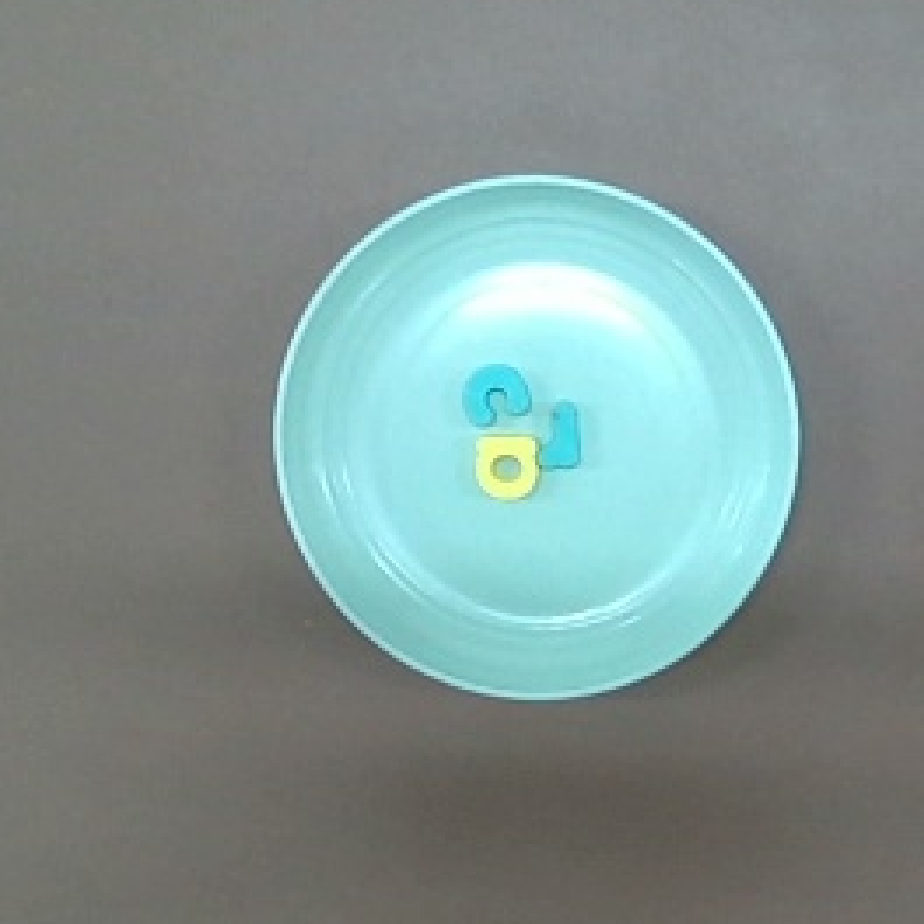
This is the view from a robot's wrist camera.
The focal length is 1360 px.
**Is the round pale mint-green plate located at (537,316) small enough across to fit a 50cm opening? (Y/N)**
Y

